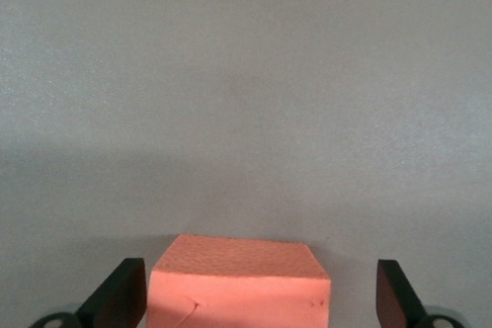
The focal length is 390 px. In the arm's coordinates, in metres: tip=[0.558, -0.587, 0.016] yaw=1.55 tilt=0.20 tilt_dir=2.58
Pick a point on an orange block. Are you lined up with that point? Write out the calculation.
Orange block: pixel (238, 306)
Where the gripper would land: (261, 282)
Error right in the picture ≈ -0.009 m
Error up in the picture ≈ 0.003 m
Picture right, in the arm's axes = (cos(yaw), sin(yaw)) = (cos(1.55), sin(1.55)) = (0.021, 1.000)
Picture up, in the arm's axes = (-sin(yaw), cos(yaw)) = (-1.000, 0.021)
Move = error right * picture right + error up * picture up = -0.009 * (0.021, 1.000) + 0.003 * (-1.000, 0.021) = (-0.003, -0.009) m
New position = tip + move = (0.558, -0.587) + (-0.003, -0.009) = (0.555, -0.596) m
Distance to move = sqrt((-0.003)^2 + (-0.009)^2) = 0.009 m
Lined up (within 0.02 m)? 0.009 < 0.02, so yes
